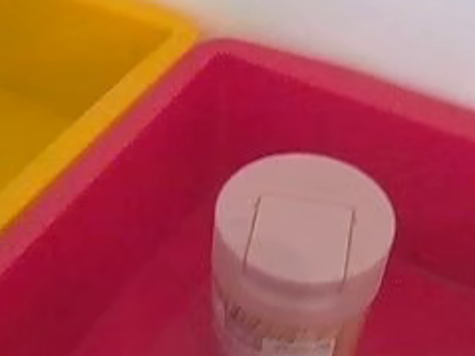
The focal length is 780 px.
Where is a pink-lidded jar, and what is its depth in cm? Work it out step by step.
Location: (299, 285)
Opposite edges: (213, 287), (378, 287)
Size in the image = 378 - 213 = 165 px
Physical size ≈ 4.6 cm
Depth = focal length × physical size / size in the image = 780 × 4.6 / 165 = 21.7 cm
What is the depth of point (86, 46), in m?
0.336
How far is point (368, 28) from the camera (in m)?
0.280
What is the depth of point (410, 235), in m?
0.294
